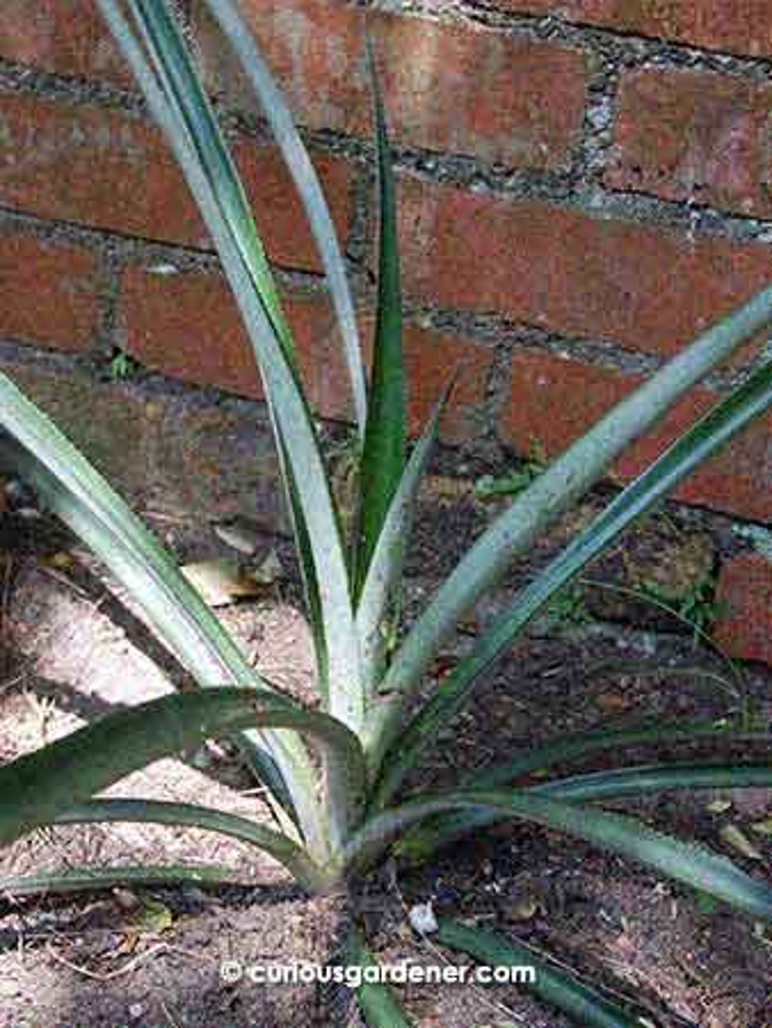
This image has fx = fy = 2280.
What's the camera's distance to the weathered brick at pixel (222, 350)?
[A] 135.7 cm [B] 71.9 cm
A
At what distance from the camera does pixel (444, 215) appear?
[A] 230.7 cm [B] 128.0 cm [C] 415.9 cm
B
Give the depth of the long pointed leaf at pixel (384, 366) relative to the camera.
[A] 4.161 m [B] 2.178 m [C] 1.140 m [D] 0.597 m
C
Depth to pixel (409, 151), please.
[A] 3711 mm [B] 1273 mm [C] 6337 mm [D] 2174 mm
B
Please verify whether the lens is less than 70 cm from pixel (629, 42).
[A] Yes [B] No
B
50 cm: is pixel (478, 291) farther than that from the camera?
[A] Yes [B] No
A
